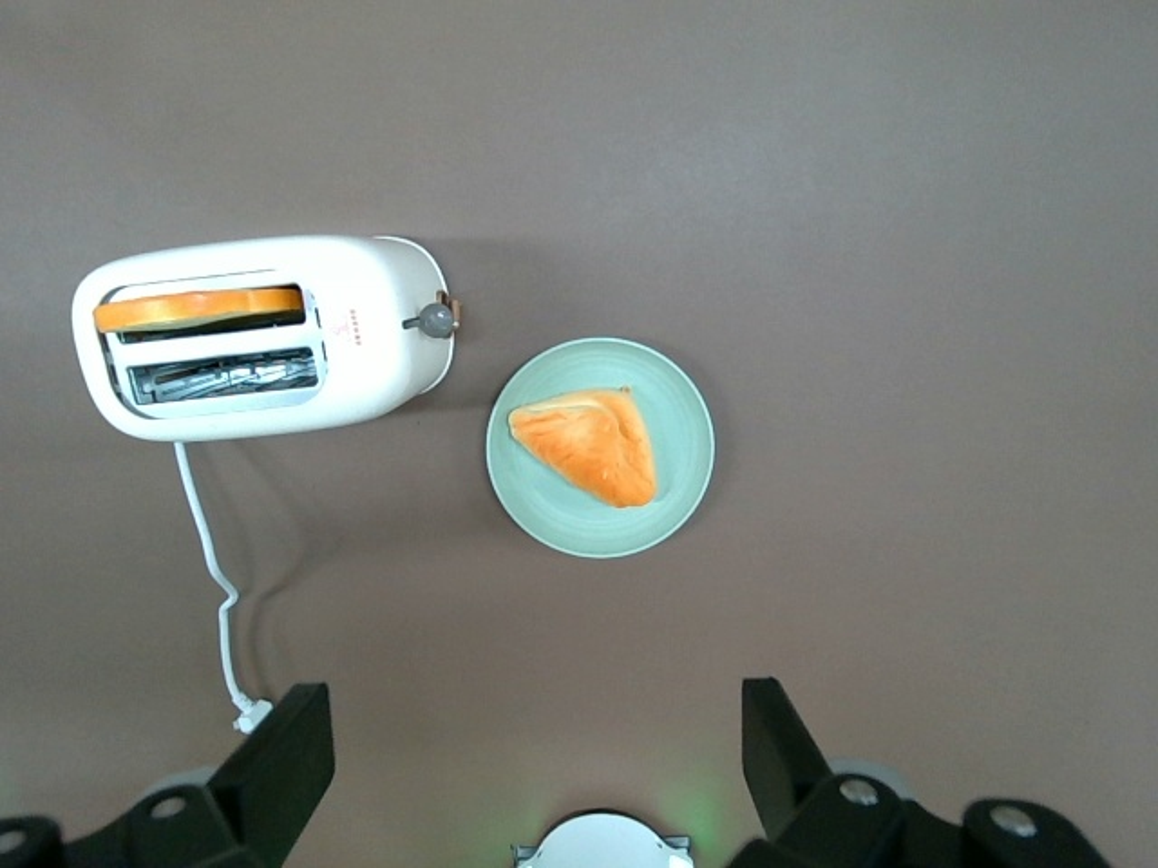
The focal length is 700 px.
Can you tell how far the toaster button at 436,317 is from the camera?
48.5 cm.
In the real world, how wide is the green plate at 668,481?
20.3 cm.
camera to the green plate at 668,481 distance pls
63.3 cm.
